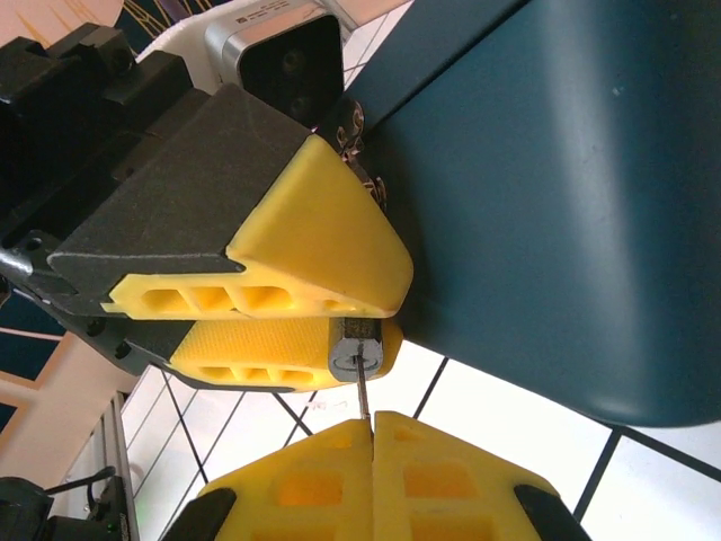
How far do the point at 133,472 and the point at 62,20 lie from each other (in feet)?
1.954

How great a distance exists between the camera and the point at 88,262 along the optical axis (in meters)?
0.083

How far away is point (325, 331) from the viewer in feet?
0.419

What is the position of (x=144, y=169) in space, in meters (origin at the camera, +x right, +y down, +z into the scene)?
(-0.045, -0.022, 0.092)

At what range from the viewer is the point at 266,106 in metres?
0.102

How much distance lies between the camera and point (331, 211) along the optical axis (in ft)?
0.299

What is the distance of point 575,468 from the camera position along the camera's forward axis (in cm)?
18.5

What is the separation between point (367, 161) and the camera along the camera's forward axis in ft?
0.388

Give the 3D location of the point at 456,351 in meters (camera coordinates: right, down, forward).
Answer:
(0.021, 0.017, 0.099)

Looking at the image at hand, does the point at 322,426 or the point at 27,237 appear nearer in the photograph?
the point at 27,237

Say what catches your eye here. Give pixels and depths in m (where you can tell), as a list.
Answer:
- blue box [552, 170]: 0.062 m
- key [364, 397]

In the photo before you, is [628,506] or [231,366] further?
[628,506]

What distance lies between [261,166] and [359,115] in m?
0.034

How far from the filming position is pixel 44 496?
420mm

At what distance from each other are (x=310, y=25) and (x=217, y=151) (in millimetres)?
79

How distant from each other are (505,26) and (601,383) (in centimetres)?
5.3

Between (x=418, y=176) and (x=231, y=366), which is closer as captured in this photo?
(x=418, y=176)

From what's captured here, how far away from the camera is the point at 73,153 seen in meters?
0.101
